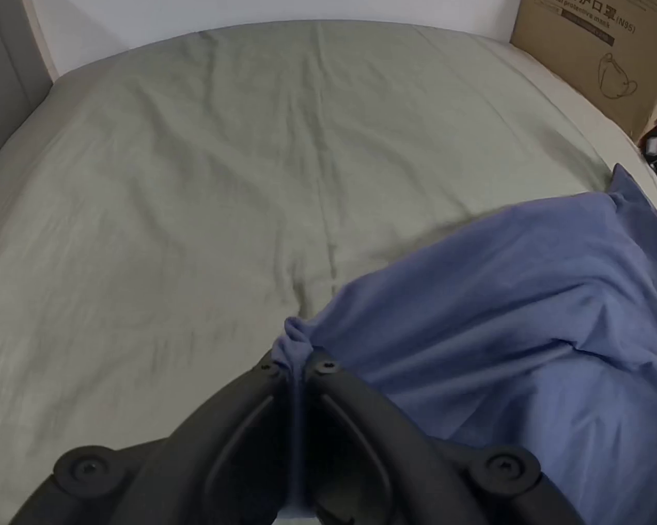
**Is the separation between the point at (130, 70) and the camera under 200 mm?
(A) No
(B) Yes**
(A)

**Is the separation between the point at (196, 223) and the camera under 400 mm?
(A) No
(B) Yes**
(B)

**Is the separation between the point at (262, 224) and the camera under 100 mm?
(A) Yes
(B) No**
(B)

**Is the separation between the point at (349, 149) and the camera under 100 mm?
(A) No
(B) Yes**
(A)

